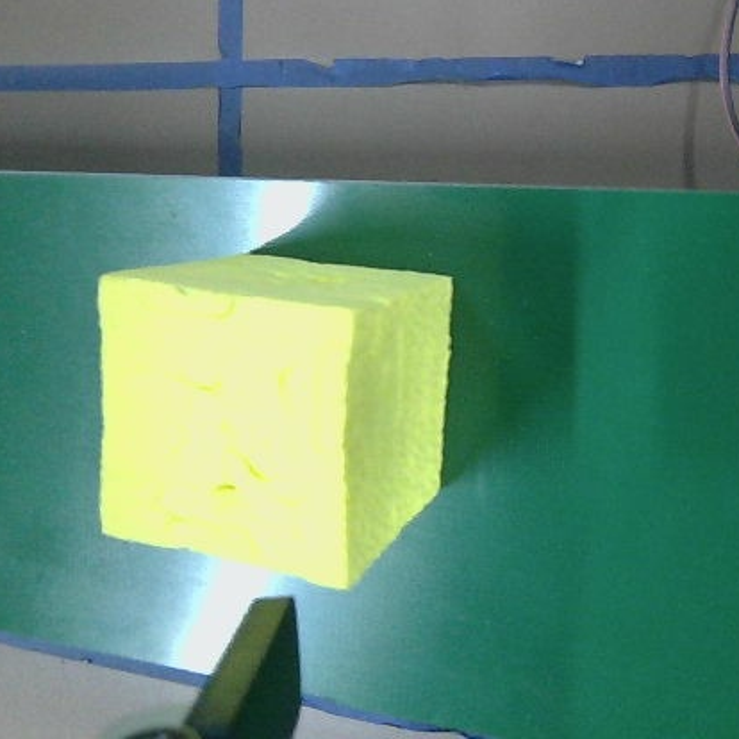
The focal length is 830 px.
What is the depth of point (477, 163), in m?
0.283
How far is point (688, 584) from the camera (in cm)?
20.7
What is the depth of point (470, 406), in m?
0.218
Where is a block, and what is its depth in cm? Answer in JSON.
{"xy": [274, 386], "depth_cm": 17.0}
